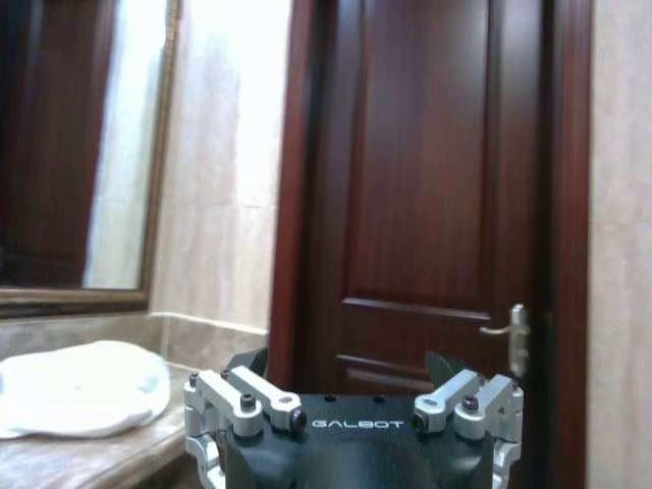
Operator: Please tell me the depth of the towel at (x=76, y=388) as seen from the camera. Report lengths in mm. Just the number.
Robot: 603
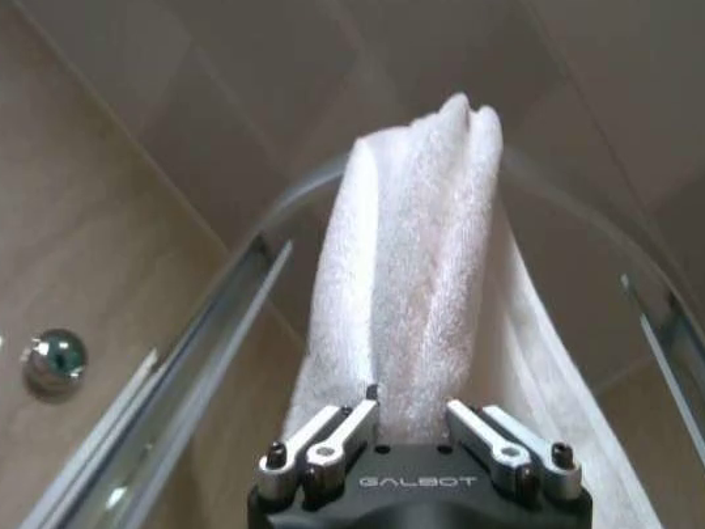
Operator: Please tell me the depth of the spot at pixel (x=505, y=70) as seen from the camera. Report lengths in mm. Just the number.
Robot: 855
